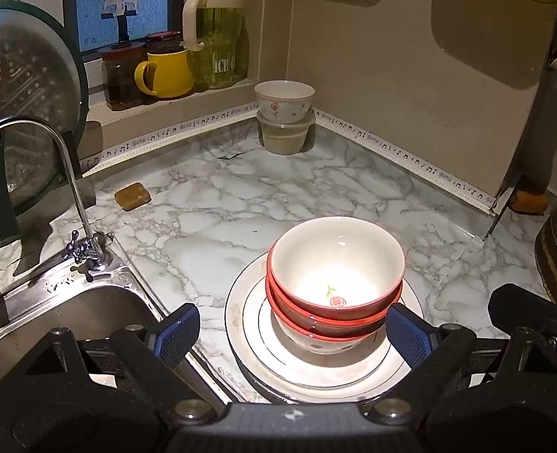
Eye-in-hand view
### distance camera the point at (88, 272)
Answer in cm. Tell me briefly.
About 43.0 centimetres.

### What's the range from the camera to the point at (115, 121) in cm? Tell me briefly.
The camera is 49.2 centimetres from the point at (115, 121).

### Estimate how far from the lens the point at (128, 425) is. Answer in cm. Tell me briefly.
5.2 centimetres, roughly.

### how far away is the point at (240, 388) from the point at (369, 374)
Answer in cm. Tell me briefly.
roughly 13.3 centimetres

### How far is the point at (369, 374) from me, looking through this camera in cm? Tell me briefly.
Approximately 31.8 centimetres.

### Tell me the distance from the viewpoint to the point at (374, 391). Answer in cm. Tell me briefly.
Approximately 30.4 centimetres.

